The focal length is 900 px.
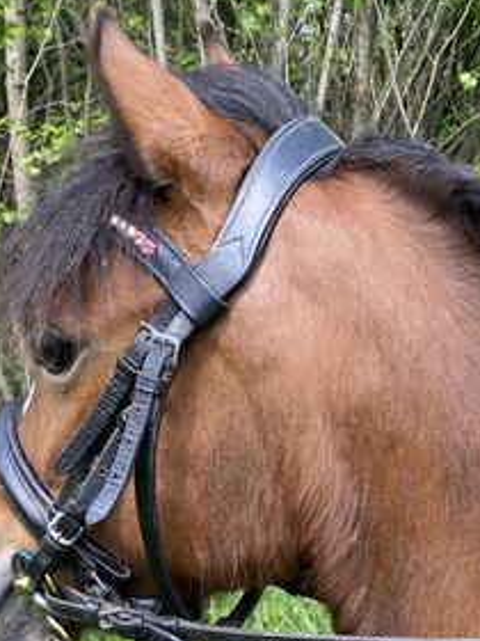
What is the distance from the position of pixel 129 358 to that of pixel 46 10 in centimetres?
358

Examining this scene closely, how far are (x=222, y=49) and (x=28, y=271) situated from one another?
24.4 inches

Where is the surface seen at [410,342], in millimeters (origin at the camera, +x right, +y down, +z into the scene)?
(210, 29, 1119)

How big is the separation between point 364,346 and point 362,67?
3950mm

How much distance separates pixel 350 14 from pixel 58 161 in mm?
3627

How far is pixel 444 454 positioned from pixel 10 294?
632 millimetres

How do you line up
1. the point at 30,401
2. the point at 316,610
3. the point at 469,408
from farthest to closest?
the point at 316,610 → the point at 30,401 → the point at 469,408

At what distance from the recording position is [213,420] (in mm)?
1165

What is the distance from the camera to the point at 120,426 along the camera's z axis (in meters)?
1.19

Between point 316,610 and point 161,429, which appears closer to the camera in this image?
point 161,429

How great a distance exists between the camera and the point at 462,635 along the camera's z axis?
3.54 ft

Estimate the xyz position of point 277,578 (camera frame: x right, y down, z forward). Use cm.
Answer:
(5, 36, 122)

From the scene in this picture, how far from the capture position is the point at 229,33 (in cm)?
504

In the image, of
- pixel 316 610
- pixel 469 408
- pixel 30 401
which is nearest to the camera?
pixel 469 408

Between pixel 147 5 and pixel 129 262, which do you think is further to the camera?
pixel 147 5

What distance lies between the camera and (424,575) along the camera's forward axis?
1.10 metres

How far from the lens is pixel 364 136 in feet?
4.47

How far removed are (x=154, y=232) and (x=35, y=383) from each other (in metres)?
0.30

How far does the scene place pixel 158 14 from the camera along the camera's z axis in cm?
428

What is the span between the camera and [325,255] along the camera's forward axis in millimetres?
1152

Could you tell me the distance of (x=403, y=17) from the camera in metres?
4.99

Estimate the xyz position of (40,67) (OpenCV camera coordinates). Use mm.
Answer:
(-1051, -1303, 5041)

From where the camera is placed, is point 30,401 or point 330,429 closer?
point 330,429
